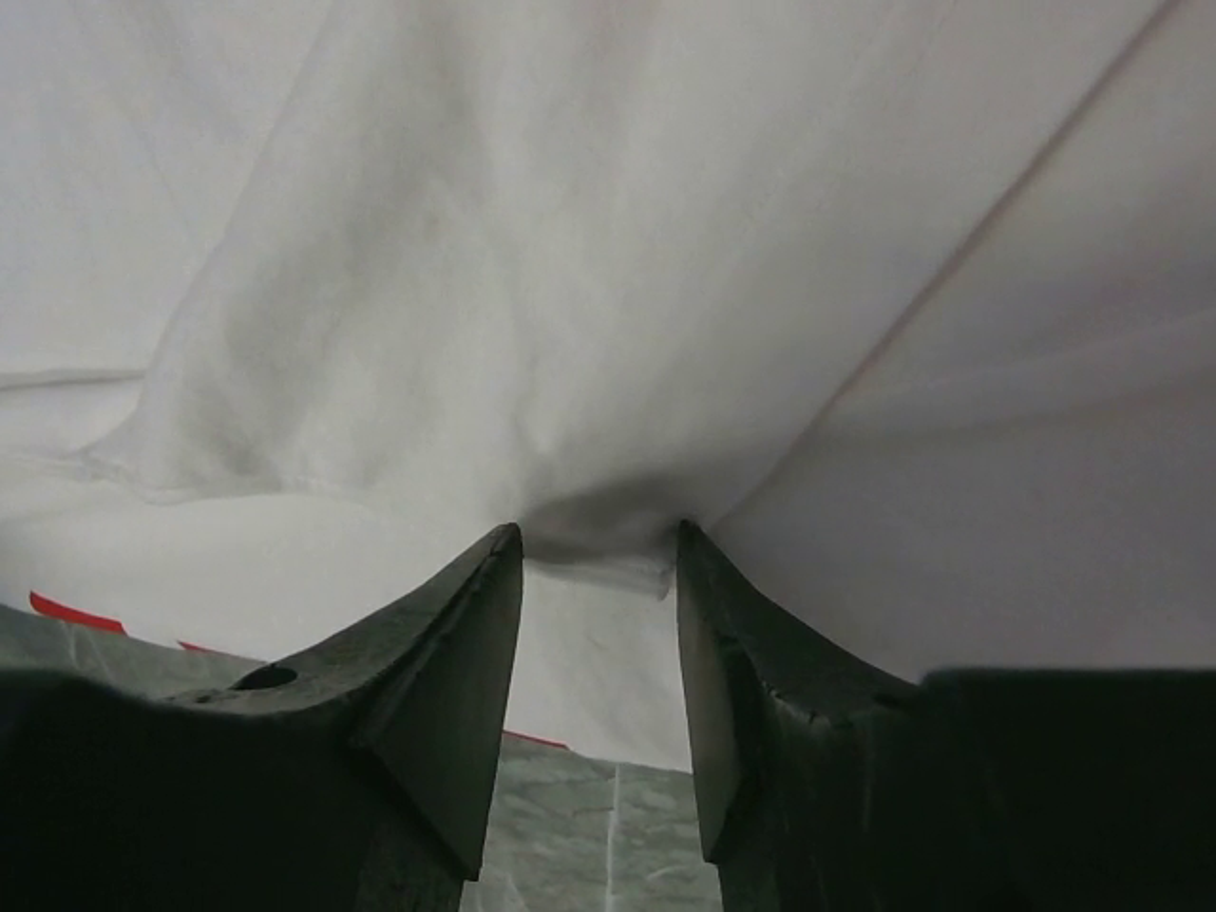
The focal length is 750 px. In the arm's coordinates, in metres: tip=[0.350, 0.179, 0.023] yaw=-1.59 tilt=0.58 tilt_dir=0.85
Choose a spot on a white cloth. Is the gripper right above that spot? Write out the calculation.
White cloth: pixel (842, 284)
Going straight down, the gripper lands at: (619, 520)
Error right in the picture: about 0.039 m
Error up in the picture: about 0.055 m
Picture right, in the arm's axes = (cos(yaw), sin(yaw)) = (cos(-1.59), sin(-1.59)) = (-0.019, -1.000)
Picture up, in the arm's axes = (-sin(yaw), cos(yaw)) = (1.000, -0.019)
Move = error right * picture right + error up * picture up = 0.039 * (-0.019, -1.000) + 0.055 * (1.000, -0.019) = (0.054, -0.040) m
Target = tip + move = (0.350, 0.179) + (0.054, -0.040) = (0.404, 0.139) m
Distance to move = sqrt(0.054^2 + (-0.040)^2) = 0.067 m
Lined up (within 0.02 m)? 0.067 >= 0.02, so no
